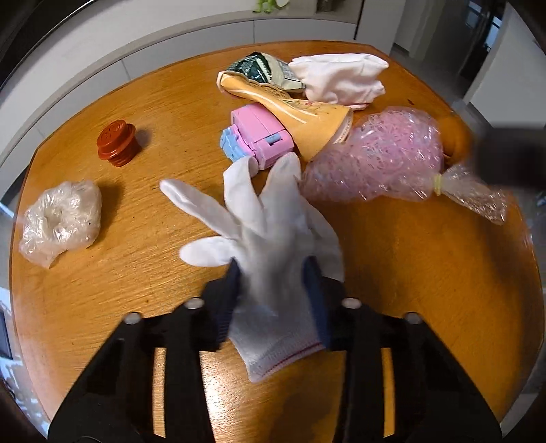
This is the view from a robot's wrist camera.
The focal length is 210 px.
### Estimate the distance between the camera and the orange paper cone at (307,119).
12.6 cm

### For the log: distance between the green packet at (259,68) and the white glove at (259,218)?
17.0 cm

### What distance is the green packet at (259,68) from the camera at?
18.3 cm

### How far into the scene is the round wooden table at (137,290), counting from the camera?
12.1 cm

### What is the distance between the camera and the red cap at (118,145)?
14.6 cm

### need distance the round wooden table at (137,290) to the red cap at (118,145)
13.0 cm

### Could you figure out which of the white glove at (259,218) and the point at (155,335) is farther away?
The white glove at (259,218)

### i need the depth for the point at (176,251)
13.5 cm

